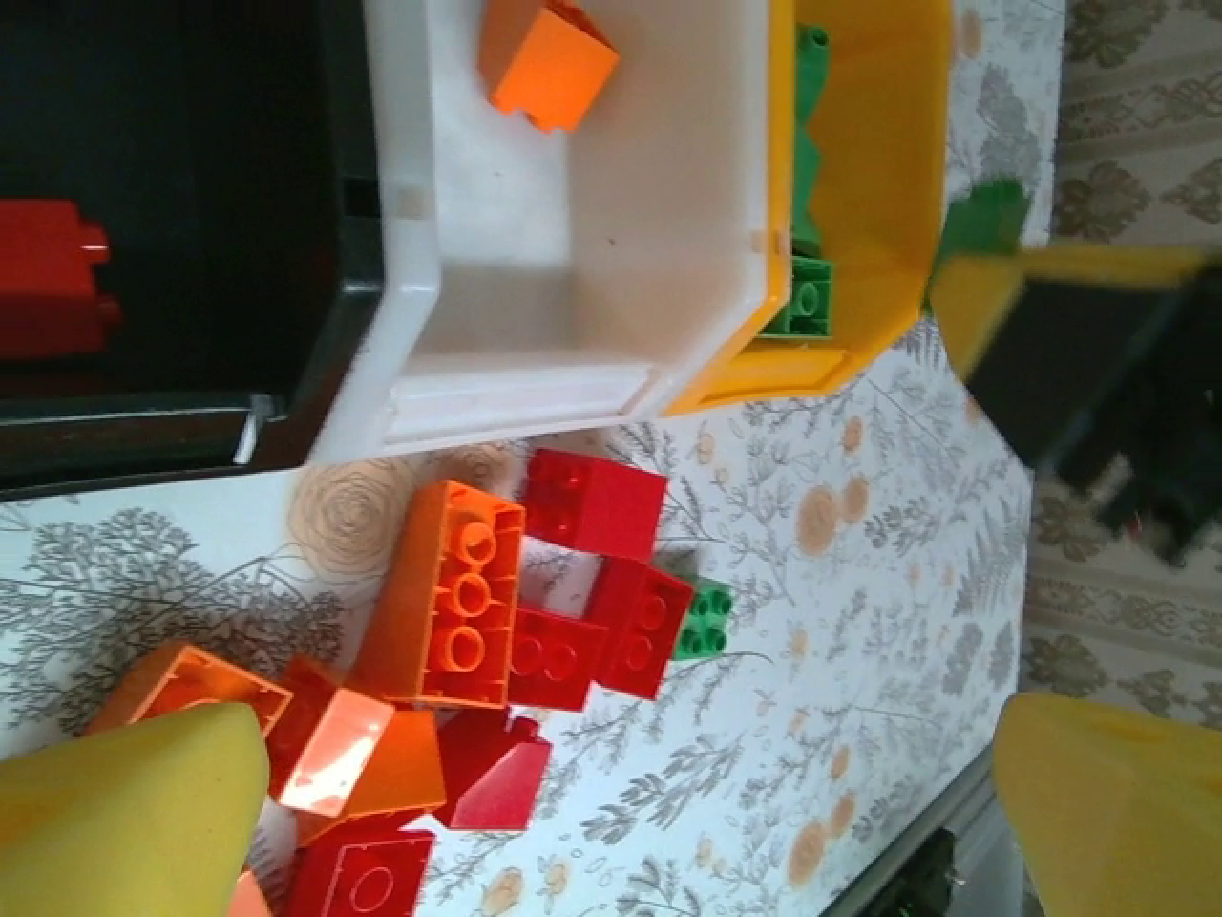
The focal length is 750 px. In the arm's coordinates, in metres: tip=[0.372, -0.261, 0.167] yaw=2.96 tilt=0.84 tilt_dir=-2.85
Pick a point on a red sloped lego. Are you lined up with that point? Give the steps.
Red sloped lego: at (592, 505)
Where the gripper would land if lowered straight down: (240, 549)
Error right in the image ≈ 0.099 m
Error up in the image ≈ 0.002 m
Image right, in the arm's axes = (cos(yaw), sin(yaw)) = (cos(2.96), sin(2.96)) = (-0.984, 0.181)
Image up, in the arm's axes = (-sin(yaw), cos(yaw)) = (-0.181, -0.984)
Move = error right * image right + error up * image up = 0.099 * (-0.984, 0.181) + 0.002 * (-0.181, -0.984) = (-0.098, 0.016) m
New position = tip + move = (0.372, -0.261) + (-0.098, 0.016) = (0.274, -0.245) m
Distance to move = sqrt((-0.098)^2 + 0.016^2) = 0.099 m
Lined up (within 0.02 m)? 0.099 >= 0.02, so no
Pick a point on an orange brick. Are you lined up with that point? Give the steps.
Orange brick: at (180, 677)
Where the gripper would land if lowered straight down: (240, 549)
Error right in the image ≈ -0.021 m
Error up in the image ≈ -0.024 m
Image right, in the arm's axes = (cos(yaw), sin(yaw)) = (cos(2.96), sin(2.96)) = (-0.984, 0.181)
Image up, in the arm's axes = (-sin(yaw), cos(yaw)) = (-0.181, -0.984)
Move = error right * image right + error up * image up = -0.021 * (-0.984, 0.181) + (-0.024) * (-0.181, -0.984) = (0.025, 0.020) m
New position = tip + move = (0.372, -0.261) + (0.025, 0.020) = (0.397, -0.241) m
Distance to move = sqrt(0.025^2 + 0.020^2) = 0.032 m
Lined up (within 0.02 m)? 0.032 >= 0.02, so no
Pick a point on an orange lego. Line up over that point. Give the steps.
Orange lego: at (545, 58)
Where the gripper would land if lowered straight down: (240, 549)
Error right in the image ≈ 0.083 m
Error up in the image ≈ 0.139 m
Image right, in the arm's axes = (cos(yaw), sin(yaw)) = (cos(2.96), sin(2.96)) = (-0.984, 0.181)
Image up, in the arm's axes = (-sin(yaw), cos(yaw)) = (-0.181, -0.984)
Move = error right * image right + error up * image up = 0.083 * (-0.984, 0.181) + 0.139 * (-0.181, -0.984) = (-0.107, -0.122) m
New position = tip + move = (0.372, -0.261) + (-0.107, -0.122) = (0.265, -0.383) m
Distance to move = sqrt((-0.107)^2 + (-0.122)^2) = 0.162 m
Lined up to begin with (within 0.02 m)? 0.162 >= 0.02, so no
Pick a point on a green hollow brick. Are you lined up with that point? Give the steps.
Green hollow brick: at (701, 635)
Where the gripper would land if lowered straight down: (240, 549)
Error right in the image ≈ 0.169 m
Error up in the image ≈ -0.062 m
Image right, in the arm's axes = (cos(yaw), sin(yaw)) = (cos(2.96), sin(2.96)) = (-0.984, 0.181)
Image up, in the arm's axes = (-sin(yaw), cos(yaw)) = (-0.181, -0.984)
Move = error right * image right + error up * image up = 0.169 * (-0.984, 0.181) + (-0.062) * (-0.181, -0.984) = (-0.155, 0.092) m
New position = tip + move = (0.372, -0.261) + (-0.155, 0.092) = (0.217, -0.169) m
Distance to move = sqrt((-0.155)^2 + 0.092^2) = 0.180 m
Lined up (within 0.02 m)? 0.180 >= 0.02, so no
